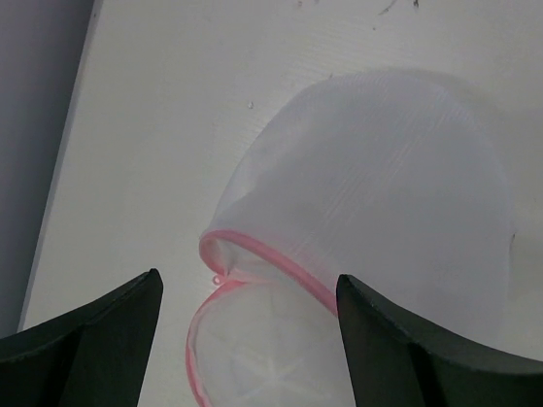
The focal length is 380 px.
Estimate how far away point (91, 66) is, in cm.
33.4
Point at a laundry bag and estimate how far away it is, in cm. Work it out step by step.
Location: (373, 180)
Endpoints: (187, 364), (492, 147)
Size in the image = sqrt((492 - 187)**2 + (364 - 147)**2) = 374 px
Physical size ~ 29.5 cm
Depth = focal length * physical size / size in the image = 380 * 29.5 / 374 = 30.0 cm
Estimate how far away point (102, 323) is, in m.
0.098
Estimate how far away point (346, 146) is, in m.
0.286
